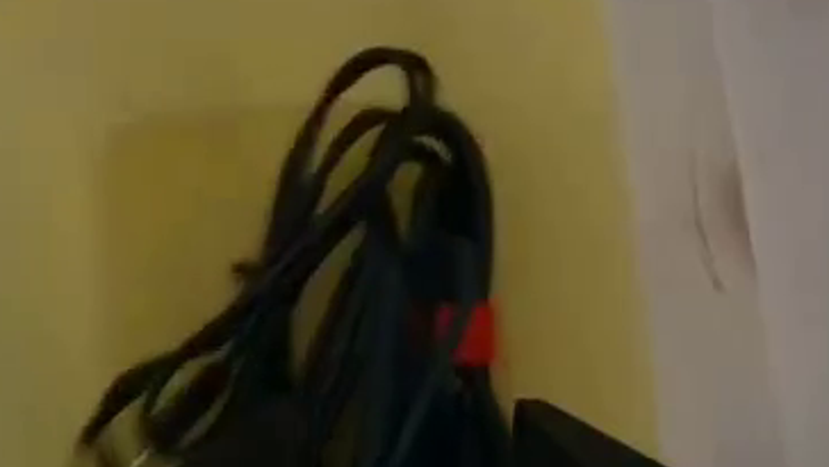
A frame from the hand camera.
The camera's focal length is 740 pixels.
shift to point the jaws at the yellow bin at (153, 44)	66 mm to the left, 55 mm up
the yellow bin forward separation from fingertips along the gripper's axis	119 mm
